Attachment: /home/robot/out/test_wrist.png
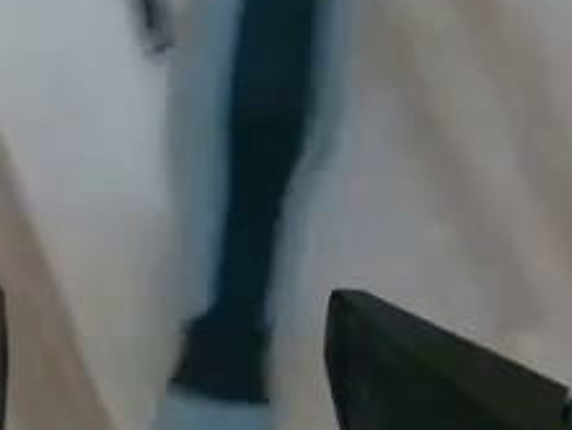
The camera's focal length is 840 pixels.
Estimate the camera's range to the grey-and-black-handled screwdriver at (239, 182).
5.8 in

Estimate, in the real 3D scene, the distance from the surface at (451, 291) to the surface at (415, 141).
1.2 in

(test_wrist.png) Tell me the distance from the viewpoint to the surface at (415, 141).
6.9 in

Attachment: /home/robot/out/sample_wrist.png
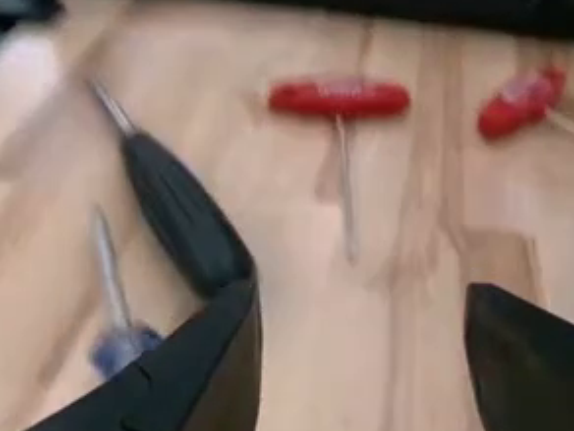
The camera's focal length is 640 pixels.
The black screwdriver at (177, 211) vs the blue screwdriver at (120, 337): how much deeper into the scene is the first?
1.4 in

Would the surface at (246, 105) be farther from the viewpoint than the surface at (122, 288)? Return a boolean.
True

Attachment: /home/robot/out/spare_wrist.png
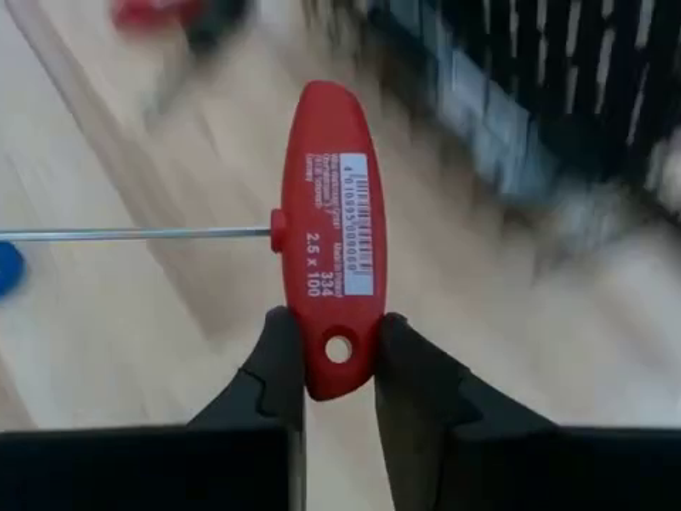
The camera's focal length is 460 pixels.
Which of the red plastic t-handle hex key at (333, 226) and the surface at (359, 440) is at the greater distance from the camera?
The surface at (359, 440)

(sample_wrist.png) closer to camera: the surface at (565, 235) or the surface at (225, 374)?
The surface at (225, 374)

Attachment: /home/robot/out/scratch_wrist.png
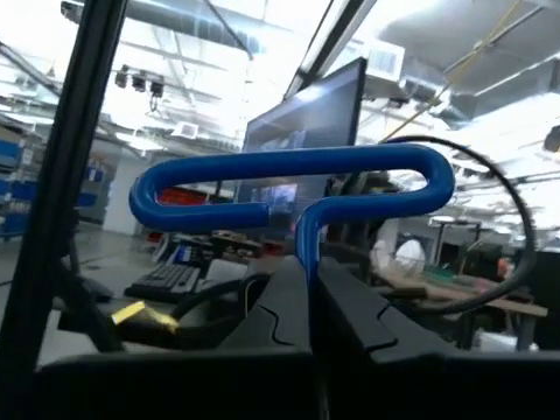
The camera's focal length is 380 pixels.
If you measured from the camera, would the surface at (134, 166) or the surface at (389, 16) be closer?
The surface at (389, 16)

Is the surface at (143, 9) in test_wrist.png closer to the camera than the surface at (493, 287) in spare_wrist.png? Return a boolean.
True

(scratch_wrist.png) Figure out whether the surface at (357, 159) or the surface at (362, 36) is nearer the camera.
The surface at (357, 159)

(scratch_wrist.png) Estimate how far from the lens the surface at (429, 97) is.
144.9 in

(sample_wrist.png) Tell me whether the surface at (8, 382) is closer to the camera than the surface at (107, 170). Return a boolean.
True

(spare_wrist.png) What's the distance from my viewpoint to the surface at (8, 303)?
6.4 in

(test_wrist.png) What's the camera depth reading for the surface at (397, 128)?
6.9 in

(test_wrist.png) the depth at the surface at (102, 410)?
6.4 in

